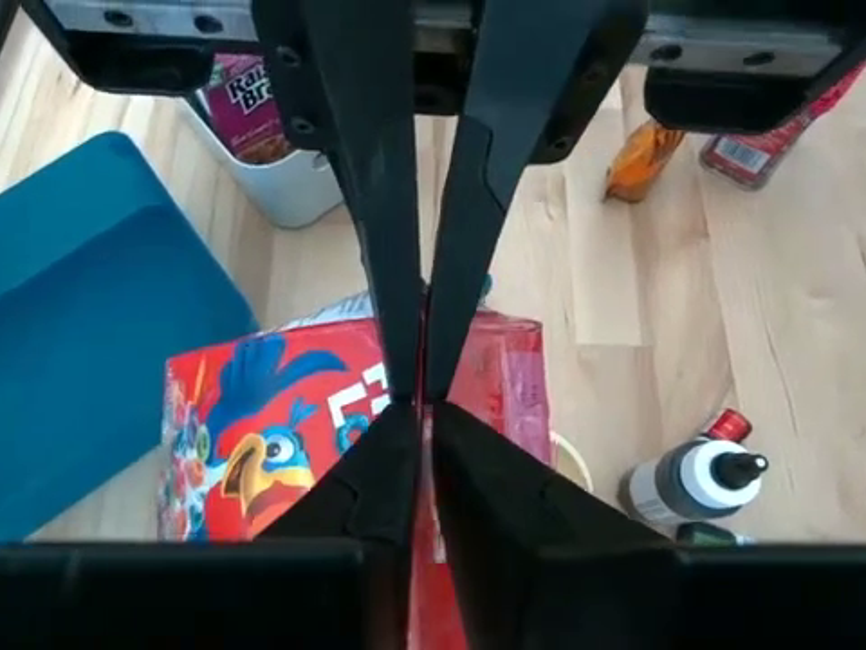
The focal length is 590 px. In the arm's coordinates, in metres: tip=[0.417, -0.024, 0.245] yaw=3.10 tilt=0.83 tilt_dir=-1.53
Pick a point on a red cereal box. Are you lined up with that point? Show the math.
Red cereal box: at (278, 394)
Spot straight below the gripper: (431, 568)
Gap right in the image ≈ -0.036 m
Gap up in the image ≈ 0.019 m
Image right, in the arm's axes = (cos(yaw), sin(yaw)) = (cos(3.10), sin(3.10)) = (-0.999, 0.042)
Image up, in the arm's axes = (-sin(yaw), cos(yaw)) = (-0.042, -0.999)
Move = gap right × image right + gap up × image up = -0.036 × (-0.999, 0.042) + 0.019 × (-0.042, -0.999) = (0.035, -0.020) m
New position = tip + move = (0.417, -0.024) + (0.035, -0.020) = (0.452, -0.044) m
Distance to move = √(0.035² + (-0.020)²) = 0.040 m
Lined up (within 0.02 m)? 0.040 ≥ 0.02, so no
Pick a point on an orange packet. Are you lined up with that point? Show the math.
Orange packet: at (654, 141)
Spot straight below the gripper: (431, 568)
Gap right in the image ≈ 0.145 m
Gap up in the image ≈ 0.232 m
Image right, in the arm's axes = (cos(yaw), sin(yaw)) = (cos(3.10), sin(3.10)) = (-0.999, 0.042)
Image up, in the arm's axes = (-sin(yaw), cos(yaw)) = (-0.042, -0.999)
Move = gap right × image right + gap up × image up = 0.145 × (-0.999, 0.042) + 0.232 × (-0.042, -0.999) = (-0.155, -0.226) m
New position = tip + move = (0.417, -0.024) + (-0.155, -0.226) = (0.262, -0.250) m
Distance to move = √((-0.155)² + (-0.226)²) = 0.274 m
Lined up (within 0.02 m)? 0.274 ≥ 0.02, so no
